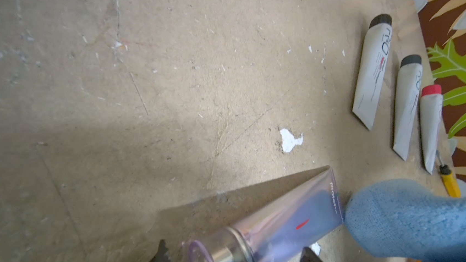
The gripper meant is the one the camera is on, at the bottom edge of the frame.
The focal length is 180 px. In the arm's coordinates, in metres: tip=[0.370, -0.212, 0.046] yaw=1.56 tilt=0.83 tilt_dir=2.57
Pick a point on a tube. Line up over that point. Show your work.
Tube: pixel (376, 45)
Spot straight below the gripper: (236, 258)
Error right in the picture: about 0.223 m
Error up in the picture: about 0.217 m
Picture right, in the arm's axes = (cos(yaw), sin(yaw)) = (cos(1.56), sin(1.56)) = (0.011, 1.000)
Picture up, in the arm's axes = (-sin(yaw), cos(yaw)) = (-1.000, 0.011)
Move = error right * picture right + error up * picture up = 0.223 * (0.011, 1.000) + 0.217 * (-1.000, 0.011) = (-0.215, 0.225) m
Target = tip + move = (0.370, -0.212) + (-0.215, 0.225) = (0.155, 0.013) m
Distance to move = sqrt((-0.215)^2 + 0.225^2) = 0.311 m
Lined up already (within 0.02 m)? 0.311 >= 0.02, so no
